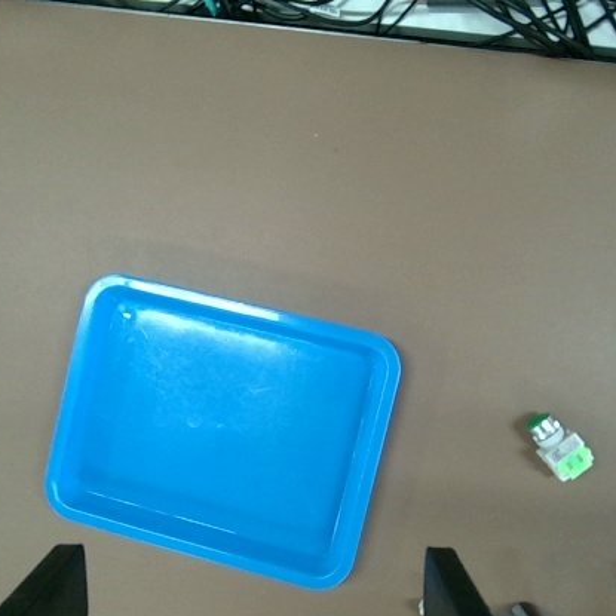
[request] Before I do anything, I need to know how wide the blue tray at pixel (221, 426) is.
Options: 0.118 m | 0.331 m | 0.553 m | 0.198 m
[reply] 0.331 m
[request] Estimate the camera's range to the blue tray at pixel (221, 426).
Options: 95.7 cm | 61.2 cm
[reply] 61.2 cm
